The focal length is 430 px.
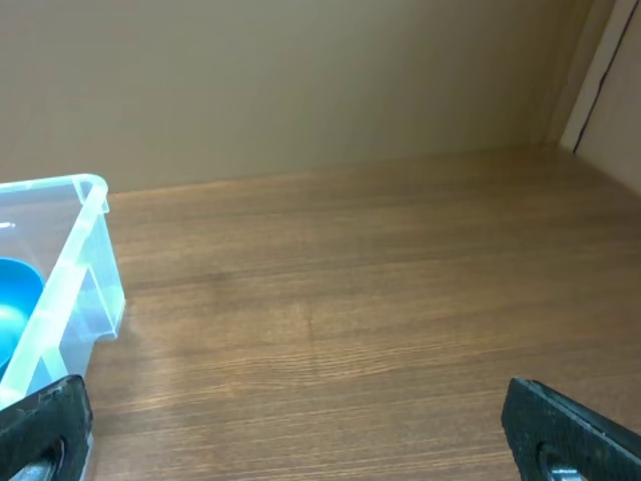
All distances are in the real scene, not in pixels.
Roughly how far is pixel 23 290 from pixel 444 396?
38.6 cm

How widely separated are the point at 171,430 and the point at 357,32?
51.8cm

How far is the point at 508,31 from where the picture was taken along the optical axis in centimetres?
61.5

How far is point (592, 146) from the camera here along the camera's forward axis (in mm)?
688

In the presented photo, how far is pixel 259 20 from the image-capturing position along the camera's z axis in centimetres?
54.4

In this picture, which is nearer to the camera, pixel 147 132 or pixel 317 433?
pixel 317 433

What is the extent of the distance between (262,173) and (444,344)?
15.49 inches

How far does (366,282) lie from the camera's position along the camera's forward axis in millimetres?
470

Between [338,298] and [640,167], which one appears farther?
[640,167]

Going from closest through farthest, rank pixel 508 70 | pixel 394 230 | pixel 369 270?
pixel 369 270 → pixel 394 230 → pixel 508 70

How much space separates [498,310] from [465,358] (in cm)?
7.5

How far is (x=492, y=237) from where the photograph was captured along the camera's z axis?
20.95 inches

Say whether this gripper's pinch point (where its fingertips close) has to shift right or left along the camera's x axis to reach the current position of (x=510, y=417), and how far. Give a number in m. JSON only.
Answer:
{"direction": "right", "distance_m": 0.045}

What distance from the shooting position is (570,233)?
534mm

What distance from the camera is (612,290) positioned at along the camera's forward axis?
454mm

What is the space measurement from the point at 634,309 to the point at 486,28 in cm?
41.1

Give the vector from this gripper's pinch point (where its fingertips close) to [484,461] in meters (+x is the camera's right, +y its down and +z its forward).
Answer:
(0.121, 0.125, 0.220)

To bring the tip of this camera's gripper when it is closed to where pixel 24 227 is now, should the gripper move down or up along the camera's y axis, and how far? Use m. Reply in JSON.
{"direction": "up", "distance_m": 0.047}

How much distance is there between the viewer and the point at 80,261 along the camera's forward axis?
1.079ft

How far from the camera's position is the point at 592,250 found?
1.663 feet

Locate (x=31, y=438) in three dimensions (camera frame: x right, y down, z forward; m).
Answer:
(-0.050, 0.034, 0.072)

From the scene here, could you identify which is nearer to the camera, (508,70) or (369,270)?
(369,270)

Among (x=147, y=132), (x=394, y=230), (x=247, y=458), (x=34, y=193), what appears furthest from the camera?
(x=147, y=132)

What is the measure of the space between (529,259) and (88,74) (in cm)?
58.3

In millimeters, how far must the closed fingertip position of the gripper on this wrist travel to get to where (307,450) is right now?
259

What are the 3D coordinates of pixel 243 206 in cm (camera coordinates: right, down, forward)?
(-10.7, -4.8, 60.3)

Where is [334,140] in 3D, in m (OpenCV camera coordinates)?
(0.021, -0.152, 0.664)
